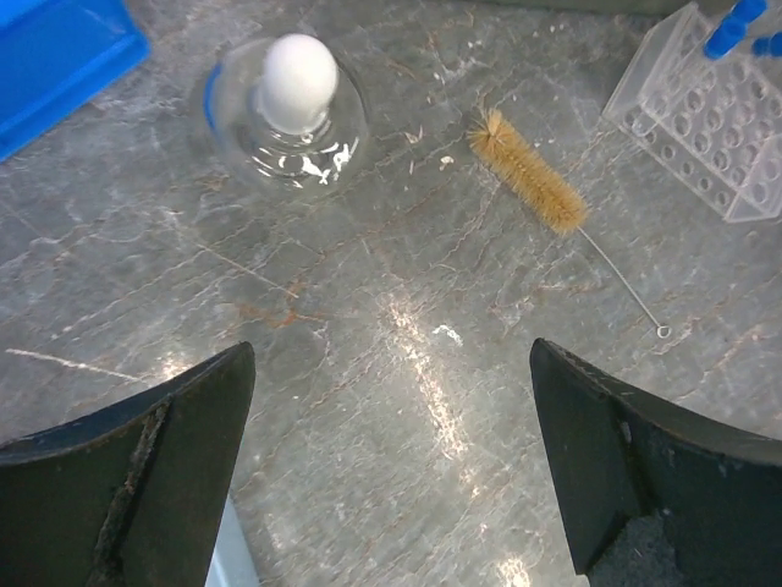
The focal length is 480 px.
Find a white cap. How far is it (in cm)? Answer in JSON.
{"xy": [295, 94], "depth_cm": 17.5}
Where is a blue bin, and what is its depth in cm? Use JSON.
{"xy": [64, 48], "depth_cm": 20.2}
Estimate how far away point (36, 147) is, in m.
0.237
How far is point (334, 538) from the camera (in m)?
0.280
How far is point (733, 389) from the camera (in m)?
0.357
